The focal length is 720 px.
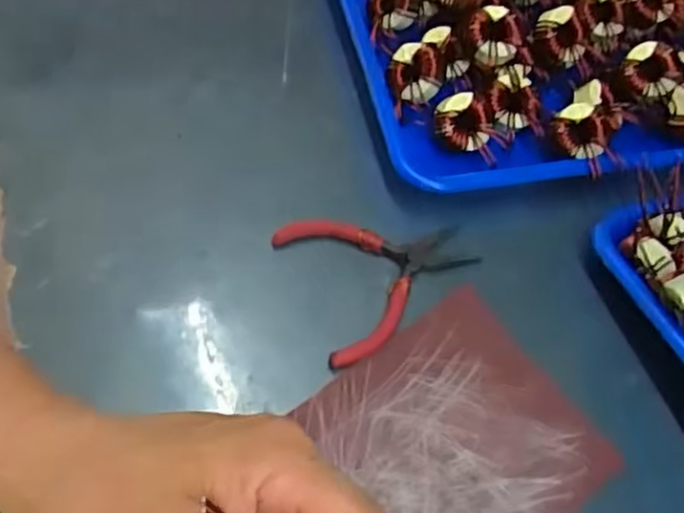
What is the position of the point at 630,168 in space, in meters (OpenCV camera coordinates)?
(0.191, -0.058, 0.475)

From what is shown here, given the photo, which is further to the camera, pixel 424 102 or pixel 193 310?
pixel 424 102

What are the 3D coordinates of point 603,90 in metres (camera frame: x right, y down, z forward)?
(0.189, -0.120, 0.517)

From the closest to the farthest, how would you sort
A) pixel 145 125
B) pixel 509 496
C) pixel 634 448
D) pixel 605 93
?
pixel 509 496 < pixel 634 448 < pixel 145 125 < pixel 605 93

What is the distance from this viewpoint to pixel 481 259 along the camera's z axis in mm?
452

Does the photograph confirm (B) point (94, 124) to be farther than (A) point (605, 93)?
No

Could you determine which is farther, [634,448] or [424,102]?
[424,102]

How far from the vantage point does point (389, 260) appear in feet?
1.44

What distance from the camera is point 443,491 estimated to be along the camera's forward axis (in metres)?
0.38

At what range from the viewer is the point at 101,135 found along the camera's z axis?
46.2cm

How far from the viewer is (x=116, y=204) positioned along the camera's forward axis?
1.430 feet

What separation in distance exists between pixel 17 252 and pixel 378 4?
0.30m

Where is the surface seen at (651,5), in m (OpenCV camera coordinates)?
(0.237, -0.192, 0.548)

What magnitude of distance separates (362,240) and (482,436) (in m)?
0.14

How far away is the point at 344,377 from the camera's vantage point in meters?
0.40

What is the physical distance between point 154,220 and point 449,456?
8.73 inches

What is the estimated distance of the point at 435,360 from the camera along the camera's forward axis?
16.30 inches

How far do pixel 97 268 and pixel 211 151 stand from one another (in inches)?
4.26

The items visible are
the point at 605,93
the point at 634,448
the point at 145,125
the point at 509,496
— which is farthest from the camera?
the point at 605,93

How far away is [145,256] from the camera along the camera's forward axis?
0.43 metres

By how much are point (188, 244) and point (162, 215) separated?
0.081 ft

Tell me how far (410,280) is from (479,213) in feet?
0.23

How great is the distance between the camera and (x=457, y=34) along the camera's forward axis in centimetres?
50.6
